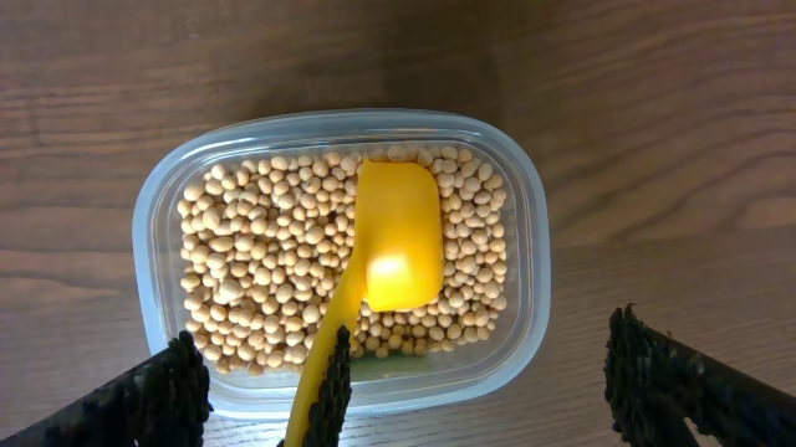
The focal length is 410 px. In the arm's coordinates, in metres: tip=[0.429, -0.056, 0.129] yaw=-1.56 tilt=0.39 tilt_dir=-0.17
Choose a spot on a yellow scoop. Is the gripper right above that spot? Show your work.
Yellow scoop: pixel (398, 242)
Where the gripper would land: (382, 302)
Offset right in the picture ≈ 0.006 m
Offset up in the picture ≈ 0.024 m
Picture right, in the arm's axes = (cos(yaw), sin(yaw)) = (cos(-1.56), sin(-1.56)) = (0.011, -1.000)
Picture up, in the arm's axes = (-sin(yaw), cos(yaw)) = (1.000, 0.011)
Move = offset right × picture right + offset up × picture up = 0.006 × (0.011, -1.000) + 0.024 × (1.000, 0.011) = (0.024, -0.006) m
Target = tip + move = (0.429, -0.056) + (0.024, -0.006) = (0.453, -0.062) m
Length of the move = √(0.024² + (-0.006)²) = 0.025 m
Lined up (within 0.02 m)? 0.025 ≥ 0.02, so no
